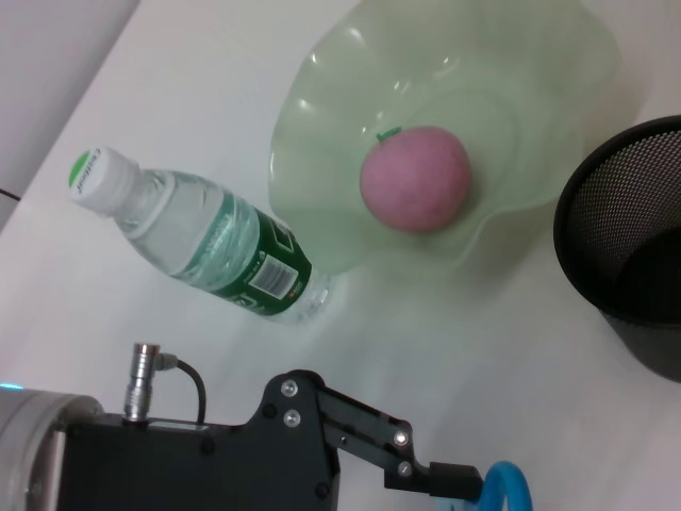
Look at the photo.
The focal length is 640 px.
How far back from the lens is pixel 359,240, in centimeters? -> That's 40.5 cm.
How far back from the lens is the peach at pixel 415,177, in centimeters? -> That's 36.1 cm.
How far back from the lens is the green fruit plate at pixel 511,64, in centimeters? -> That's 40.8 cm.
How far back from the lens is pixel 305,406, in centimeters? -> That's 19.9 cm.
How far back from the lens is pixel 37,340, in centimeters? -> That's 59.5 cm.
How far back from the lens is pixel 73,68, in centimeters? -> That's 72.5 cm.
